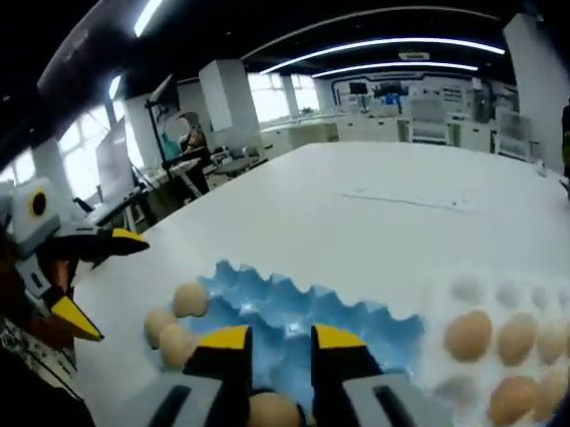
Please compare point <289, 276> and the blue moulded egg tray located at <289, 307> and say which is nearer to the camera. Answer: blue moulded egg tray located at <289, 307>
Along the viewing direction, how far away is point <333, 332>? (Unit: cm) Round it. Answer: 9
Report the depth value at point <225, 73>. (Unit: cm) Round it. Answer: 347
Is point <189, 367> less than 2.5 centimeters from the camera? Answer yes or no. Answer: no
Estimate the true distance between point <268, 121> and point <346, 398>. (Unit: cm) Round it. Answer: 584
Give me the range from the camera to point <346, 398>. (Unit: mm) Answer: 44
